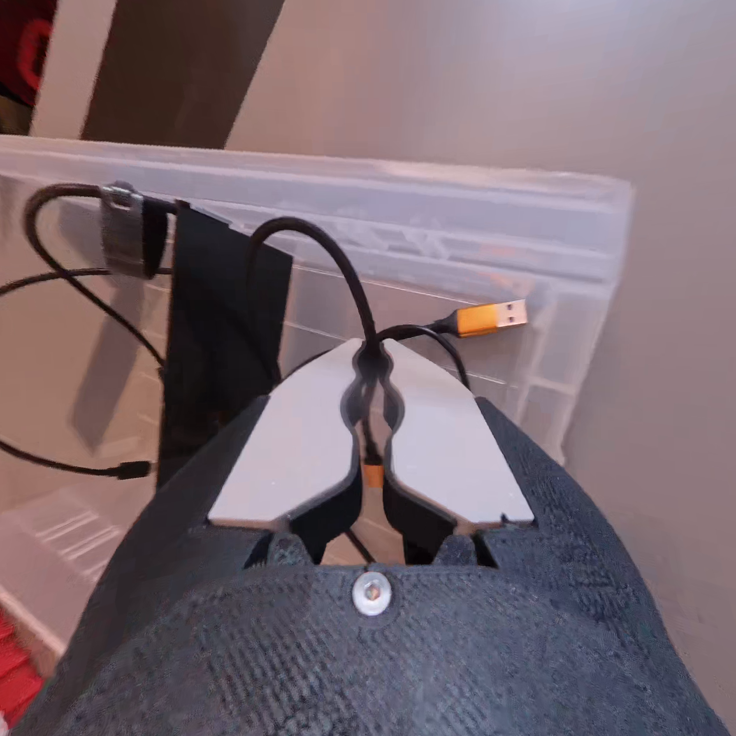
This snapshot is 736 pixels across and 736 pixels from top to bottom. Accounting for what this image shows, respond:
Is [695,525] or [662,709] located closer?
[662,709]

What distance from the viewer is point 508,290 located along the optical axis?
5.73 inches

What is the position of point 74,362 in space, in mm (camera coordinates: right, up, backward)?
(-260, 4, -298)

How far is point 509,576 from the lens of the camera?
0.06 meters

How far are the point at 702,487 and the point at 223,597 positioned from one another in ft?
0.60

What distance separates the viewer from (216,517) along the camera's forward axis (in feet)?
0.21

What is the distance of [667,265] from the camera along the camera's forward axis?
133 mm

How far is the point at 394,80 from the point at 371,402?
167mm

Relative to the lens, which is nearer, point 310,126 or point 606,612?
point 606,612

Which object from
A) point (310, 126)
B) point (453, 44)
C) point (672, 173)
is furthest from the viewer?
point (310, 126)

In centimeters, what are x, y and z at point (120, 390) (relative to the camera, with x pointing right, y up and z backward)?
(-20.4, -1.9, -27.6)

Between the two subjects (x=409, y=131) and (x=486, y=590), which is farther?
(x=409, y=131)

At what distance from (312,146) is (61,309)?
10.72 inches

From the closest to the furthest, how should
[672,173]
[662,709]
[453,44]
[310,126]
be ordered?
[662,709]
[672,173]
[453,44]
[310,126]

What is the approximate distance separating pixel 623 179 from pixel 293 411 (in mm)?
161

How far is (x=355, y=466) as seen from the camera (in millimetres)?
75

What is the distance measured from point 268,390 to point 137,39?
0.840 feet

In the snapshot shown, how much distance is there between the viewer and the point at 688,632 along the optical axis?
0.14 metres

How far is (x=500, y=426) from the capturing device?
0.09 metres

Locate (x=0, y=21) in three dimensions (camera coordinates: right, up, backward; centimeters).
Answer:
(-111.0, 104.4, -101.7)

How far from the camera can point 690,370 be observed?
5.27 inches

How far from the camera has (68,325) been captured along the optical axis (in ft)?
0.97

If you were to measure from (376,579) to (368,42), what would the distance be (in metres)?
0.23
